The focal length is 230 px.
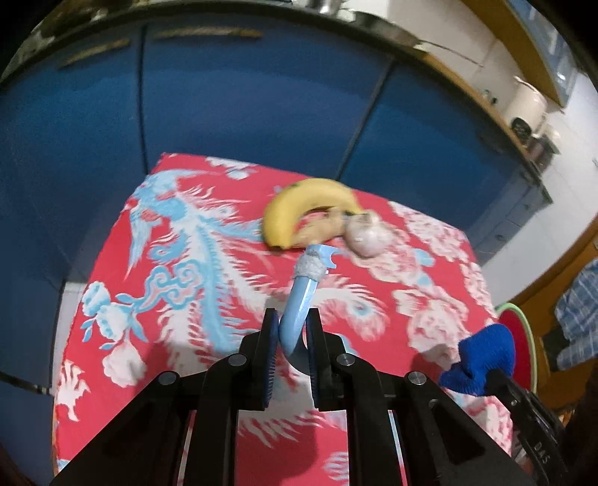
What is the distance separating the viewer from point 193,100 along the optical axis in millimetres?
269

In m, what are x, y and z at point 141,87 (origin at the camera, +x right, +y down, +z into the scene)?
(-0.231, -0.256, 0.221)

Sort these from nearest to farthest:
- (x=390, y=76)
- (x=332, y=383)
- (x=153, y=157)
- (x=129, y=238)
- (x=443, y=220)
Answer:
(x=332, y=383), (x=129, y=238), (x=390, y=76), (x=153, y=157), (x=443, y=220)

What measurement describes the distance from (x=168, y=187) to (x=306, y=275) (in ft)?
0.747

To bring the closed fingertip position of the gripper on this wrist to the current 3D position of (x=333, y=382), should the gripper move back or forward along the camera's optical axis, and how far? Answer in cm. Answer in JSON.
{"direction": "back", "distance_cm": 5.9}

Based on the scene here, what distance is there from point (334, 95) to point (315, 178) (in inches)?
6.89

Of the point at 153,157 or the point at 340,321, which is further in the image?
the point at 153,157

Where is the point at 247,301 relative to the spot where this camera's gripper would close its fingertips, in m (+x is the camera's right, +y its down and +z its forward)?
(-0.040, 0.004, 0.063)

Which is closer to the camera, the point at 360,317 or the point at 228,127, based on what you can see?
the point at 360,317

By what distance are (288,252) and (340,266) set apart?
0.188ft

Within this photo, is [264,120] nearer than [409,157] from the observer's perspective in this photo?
Yes

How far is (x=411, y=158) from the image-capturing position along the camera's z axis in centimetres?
42.5

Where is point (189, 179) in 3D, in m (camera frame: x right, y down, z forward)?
(-0.135, -0.099, 0.266)

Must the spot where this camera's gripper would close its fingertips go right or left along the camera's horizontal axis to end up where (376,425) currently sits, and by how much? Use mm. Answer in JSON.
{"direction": "right", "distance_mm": 22}

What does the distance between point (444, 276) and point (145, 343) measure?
36.6cm

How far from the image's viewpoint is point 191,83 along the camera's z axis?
0.245 meters

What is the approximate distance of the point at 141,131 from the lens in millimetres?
280

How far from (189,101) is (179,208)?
190 mm

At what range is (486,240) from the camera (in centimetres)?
81.1

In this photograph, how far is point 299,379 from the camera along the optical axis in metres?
0.164

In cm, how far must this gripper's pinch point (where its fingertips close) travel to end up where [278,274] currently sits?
9.0

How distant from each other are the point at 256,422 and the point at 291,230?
17.4cm

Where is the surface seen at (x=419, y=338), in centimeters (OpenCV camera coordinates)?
(13.7, 8.9, 21.3)

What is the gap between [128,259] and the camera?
181 millimetres

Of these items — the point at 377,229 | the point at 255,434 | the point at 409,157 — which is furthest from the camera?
the point at 409,157

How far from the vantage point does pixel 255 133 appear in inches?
13.51

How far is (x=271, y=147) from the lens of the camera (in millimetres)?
373
